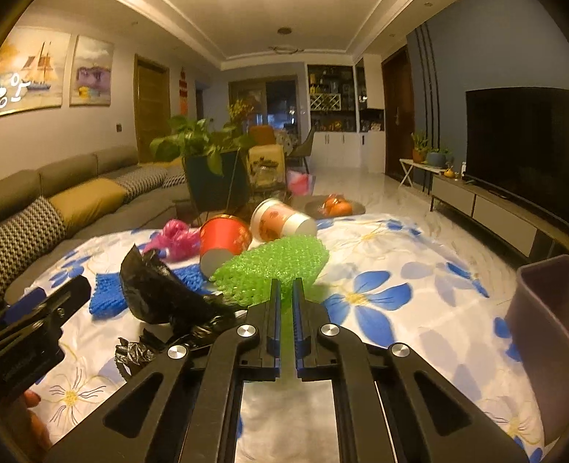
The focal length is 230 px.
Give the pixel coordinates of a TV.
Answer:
[525,149]

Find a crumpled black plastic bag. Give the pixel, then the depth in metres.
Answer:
[159, 289], 0.156 metres

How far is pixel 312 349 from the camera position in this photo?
2.81 inches

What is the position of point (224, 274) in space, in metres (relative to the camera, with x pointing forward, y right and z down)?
(0.148, -0.041, 0.029)

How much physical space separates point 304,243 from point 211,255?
118mm

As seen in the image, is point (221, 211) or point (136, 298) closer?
point (136, 298)

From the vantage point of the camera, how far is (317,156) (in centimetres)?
473.8

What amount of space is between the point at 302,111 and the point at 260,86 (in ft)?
3.624

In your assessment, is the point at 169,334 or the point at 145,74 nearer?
the point at 169,334

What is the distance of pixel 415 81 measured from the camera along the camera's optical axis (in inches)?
90.74

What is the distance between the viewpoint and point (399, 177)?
10.990 ft

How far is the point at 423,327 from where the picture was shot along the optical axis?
14.8 cm

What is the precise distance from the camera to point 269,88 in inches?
167.61

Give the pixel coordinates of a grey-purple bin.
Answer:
(547, 322)

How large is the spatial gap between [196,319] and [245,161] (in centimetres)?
48.5

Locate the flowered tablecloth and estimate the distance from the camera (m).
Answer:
(397,256), 0.248 m

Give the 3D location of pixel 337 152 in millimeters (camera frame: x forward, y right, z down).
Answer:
(4634, 1159, -1726)

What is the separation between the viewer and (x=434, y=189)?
1871 millimetres

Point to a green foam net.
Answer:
(276, 263)

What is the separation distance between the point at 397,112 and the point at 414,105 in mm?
690

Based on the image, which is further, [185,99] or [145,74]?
[185,99]

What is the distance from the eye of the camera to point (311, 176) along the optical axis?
2.216 m
